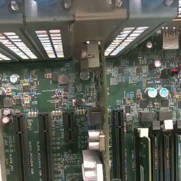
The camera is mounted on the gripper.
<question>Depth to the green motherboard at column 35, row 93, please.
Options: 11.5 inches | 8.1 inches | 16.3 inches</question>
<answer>8.1 inches</answer>
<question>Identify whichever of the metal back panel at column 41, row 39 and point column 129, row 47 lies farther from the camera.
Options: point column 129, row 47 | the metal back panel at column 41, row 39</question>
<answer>point column 129, row 47</answer>
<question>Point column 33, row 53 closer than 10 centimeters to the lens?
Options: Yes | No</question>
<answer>No</answer>
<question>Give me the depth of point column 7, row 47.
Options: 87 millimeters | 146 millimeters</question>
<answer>146 millimeters</answer>
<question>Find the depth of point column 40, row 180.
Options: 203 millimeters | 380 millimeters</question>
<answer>203 millimeters</answer>
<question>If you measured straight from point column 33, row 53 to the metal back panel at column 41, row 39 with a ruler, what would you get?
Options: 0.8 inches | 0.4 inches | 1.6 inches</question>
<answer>1.6 inches</answer>
